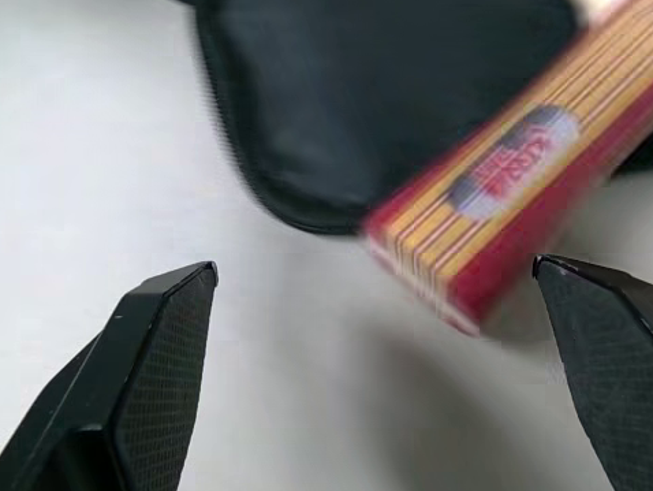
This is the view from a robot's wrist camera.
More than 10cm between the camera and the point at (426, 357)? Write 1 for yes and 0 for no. 1
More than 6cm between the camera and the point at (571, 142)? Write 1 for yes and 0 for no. 1
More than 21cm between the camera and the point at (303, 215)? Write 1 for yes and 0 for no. 0
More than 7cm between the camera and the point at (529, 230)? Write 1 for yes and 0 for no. 1
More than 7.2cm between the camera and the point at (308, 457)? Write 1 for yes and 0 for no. 1
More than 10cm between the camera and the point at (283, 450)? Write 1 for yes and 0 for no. 1
